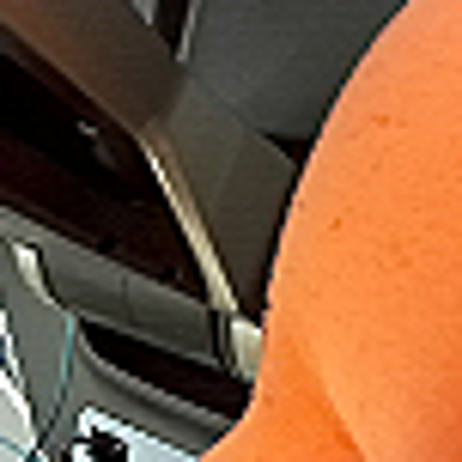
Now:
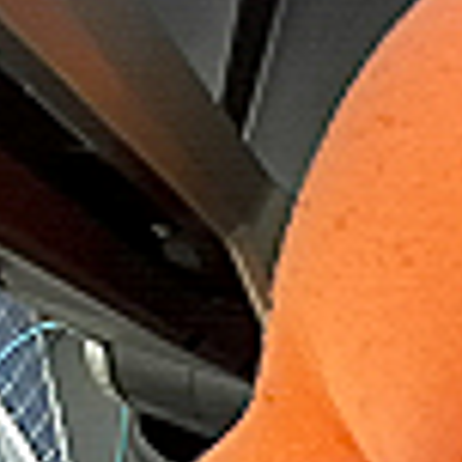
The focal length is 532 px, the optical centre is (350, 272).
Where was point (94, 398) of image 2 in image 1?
[35, 308]
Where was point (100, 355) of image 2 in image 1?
[32, 260]
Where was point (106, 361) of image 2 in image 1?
[37, 265]
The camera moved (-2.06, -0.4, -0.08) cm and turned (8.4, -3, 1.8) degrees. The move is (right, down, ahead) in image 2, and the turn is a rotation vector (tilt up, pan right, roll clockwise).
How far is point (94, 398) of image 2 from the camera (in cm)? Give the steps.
Same point in image 1: (35, 308)
Lens distortion: small
Corrected for the turn = (35, 308) rotated by (-8.4, 3, -1.8) degrees = (68, 395)
Disparity in x = 68 - 94 = -26 px
Pixels from centre = 68 - 350 = -282 px
Depth = (focal length × move right - pixels from centre × move ahead) / disparity = (532 × (-2.06) - (-282) × (-0.08)) / (-26) = (-1095.92 - 22.56) / (-26) = -1118.48 / (-26) = 43.0 cm
